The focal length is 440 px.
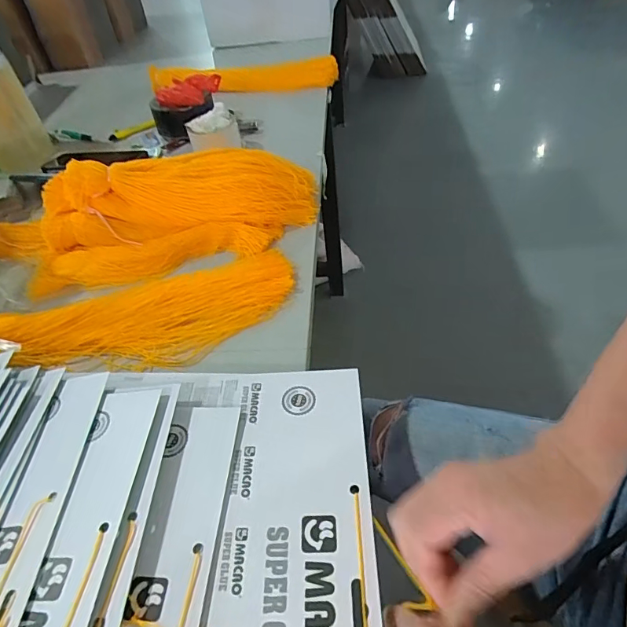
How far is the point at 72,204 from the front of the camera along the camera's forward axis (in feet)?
1.90

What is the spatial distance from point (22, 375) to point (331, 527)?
0.30 m

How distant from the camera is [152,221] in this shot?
0.58 meters

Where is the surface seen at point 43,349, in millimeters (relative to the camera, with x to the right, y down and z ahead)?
(-290, 38, 478)

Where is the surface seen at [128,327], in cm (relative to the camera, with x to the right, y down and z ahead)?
(-20.3, 1.5, 48.8)

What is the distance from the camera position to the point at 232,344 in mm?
468

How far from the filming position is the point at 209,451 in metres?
0.34

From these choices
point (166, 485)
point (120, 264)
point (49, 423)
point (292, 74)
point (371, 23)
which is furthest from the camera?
point (371, 23)

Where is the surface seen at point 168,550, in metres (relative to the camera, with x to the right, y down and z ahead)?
(-0.097, 0.159, 0.298)

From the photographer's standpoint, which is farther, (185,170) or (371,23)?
(371,23)

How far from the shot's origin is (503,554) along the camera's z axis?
0.26 m

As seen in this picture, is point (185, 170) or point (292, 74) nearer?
point (185, 170)

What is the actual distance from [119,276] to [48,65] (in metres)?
1.02

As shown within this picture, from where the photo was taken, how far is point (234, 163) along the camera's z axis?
1.916 feet

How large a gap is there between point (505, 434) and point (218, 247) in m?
0.40

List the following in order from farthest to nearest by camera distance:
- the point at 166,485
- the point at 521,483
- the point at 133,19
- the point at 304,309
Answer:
1. the point at 133,19
2. the point at 304,309
3. the point at 166,485
4. the point at 521,483

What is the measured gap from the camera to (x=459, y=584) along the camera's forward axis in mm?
264

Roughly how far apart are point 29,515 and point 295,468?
0.611 feet

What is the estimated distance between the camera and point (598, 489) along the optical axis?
26.6 centimetres

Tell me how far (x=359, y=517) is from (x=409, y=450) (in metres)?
0.22

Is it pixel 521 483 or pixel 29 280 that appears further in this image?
pixel 29 280

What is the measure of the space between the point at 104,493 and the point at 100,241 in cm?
38.4

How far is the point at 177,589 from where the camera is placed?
0.28 meters
